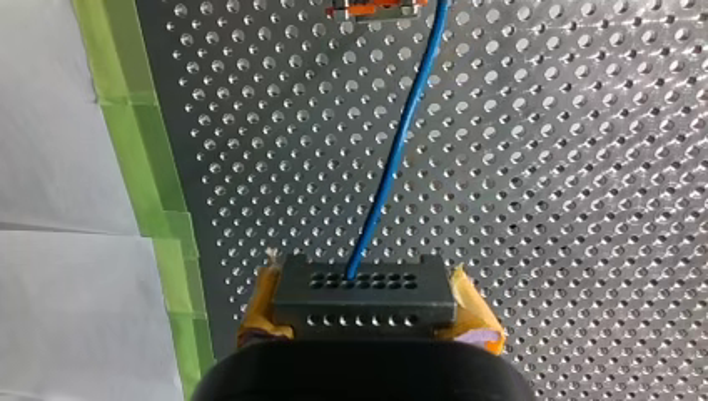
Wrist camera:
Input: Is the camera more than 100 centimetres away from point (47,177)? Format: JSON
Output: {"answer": false}
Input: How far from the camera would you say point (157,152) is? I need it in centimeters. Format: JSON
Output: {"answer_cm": 41.7}
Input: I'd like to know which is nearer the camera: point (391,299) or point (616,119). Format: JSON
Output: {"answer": "point (391,299)"}
